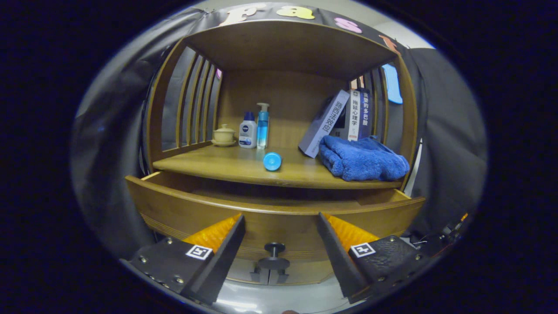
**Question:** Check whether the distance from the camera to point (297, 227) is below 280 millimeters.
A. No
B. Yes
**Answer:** B

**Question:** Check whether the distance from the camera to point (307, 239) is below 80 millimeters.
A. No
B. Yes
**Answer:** A

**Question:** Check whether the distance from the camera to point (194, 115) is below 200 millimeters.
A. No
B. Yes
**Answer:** A

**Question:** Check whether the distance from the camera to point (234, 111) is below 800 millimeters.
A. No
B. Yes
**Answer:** B

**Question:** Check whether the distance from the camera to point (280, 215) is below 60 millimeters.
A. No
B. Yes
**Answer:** A

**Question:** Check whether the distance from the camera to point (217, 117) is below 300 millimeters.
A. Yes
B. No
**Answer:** B

